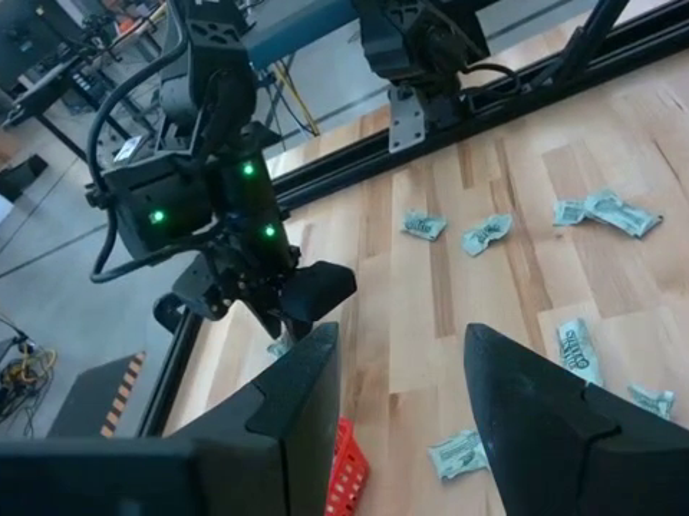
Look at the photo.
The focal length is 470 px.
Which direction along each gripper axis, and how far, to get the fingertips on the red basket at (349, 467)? It's 19mm to the left, 189mm down and 157mm forward in the gripper's frame.
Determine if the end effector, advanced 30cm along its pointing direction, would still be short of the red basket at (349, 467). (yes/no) no
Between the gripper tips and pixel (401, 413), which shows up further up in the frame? The gripper tips are further up in the frame.
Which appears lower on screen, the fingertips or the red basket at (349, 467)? In the image, the red basket at (349, 467) appears lower than the fingertips.
